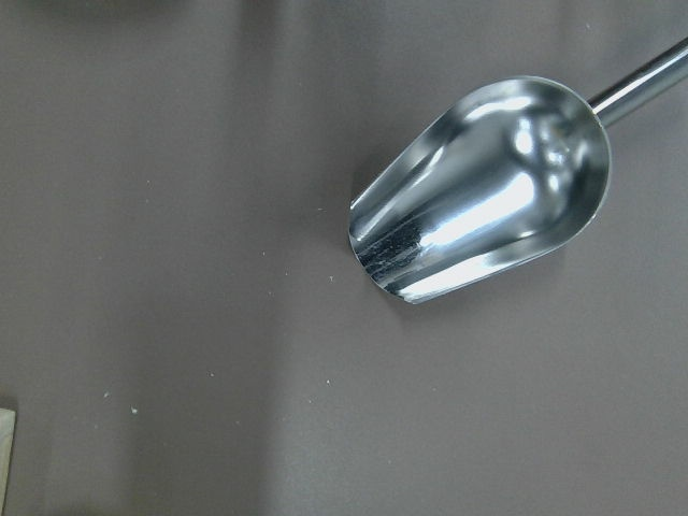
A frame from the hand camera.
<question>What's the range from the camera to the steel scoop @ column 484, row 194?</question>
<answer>283 mm.</answer>
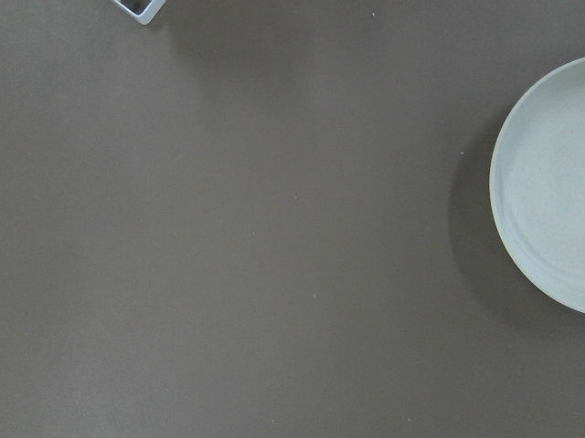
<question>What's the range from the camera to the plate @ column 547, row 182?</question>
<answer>334 mm.</answer>
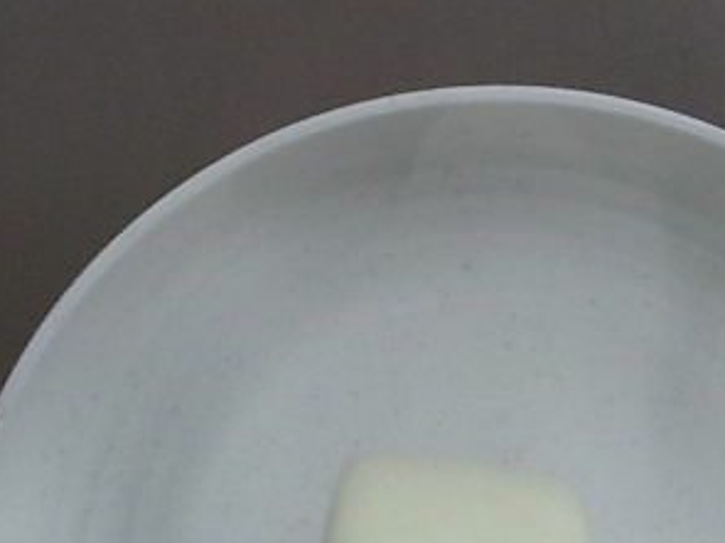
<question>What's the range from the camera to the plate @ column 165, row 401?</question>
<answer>213 mm.</answer>
